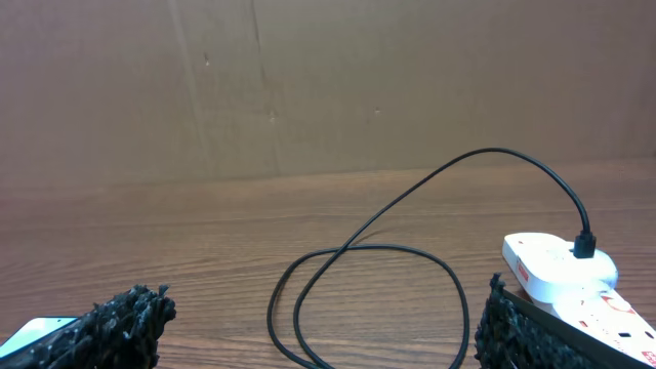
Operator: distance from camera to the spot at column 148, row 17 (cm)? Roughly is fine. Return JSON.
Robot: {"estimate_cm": 57}
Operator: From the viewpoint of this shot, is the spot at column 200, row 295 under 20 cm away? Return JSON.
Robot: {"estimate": false}
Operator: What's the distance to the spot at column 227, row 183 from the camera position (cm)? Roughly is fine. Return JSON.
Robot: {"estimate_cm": 65}
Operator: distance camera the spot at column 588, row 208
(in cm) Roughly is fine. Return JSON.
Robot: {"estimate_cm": 45}
